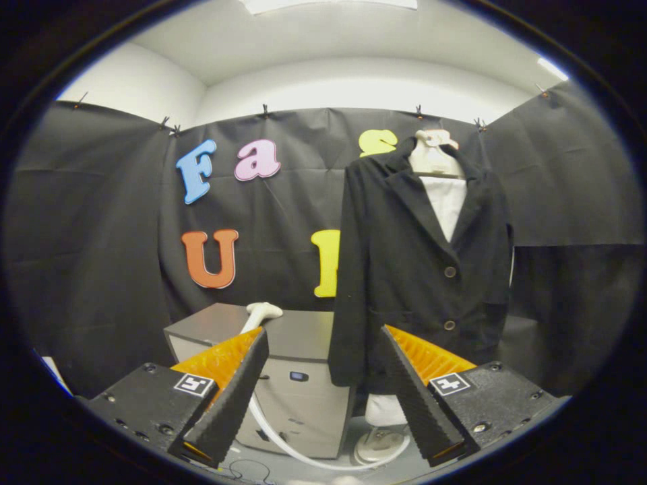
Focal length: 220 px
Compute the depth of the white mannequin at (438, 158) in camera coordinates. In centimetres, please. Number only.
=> 42.2
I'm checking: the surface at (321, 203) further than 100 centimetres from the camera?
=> no
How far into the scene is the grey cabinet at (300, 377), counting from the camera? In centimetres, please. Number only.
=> 38.7
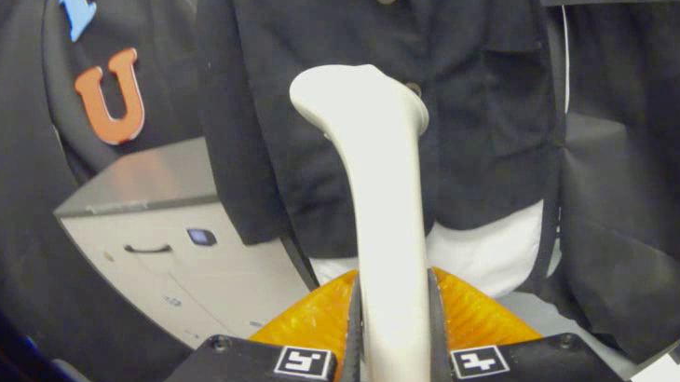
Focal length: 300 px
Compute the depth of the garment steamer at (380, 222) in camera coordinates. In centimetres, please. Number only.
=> 13.3
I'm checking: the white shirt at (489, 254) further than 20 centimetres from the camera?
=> yes
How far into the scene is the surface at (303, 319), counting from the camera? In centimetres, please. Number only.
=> 10.4
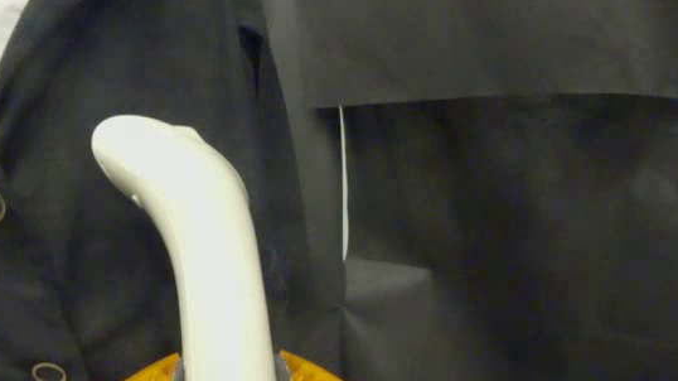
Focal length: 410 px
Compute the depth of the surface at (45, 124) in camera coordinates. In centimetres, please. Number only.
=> 19.0
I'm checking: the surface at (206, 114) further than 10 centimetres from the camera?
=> yes
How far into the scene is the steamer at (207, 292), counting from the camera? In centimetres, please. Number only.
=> 12.1
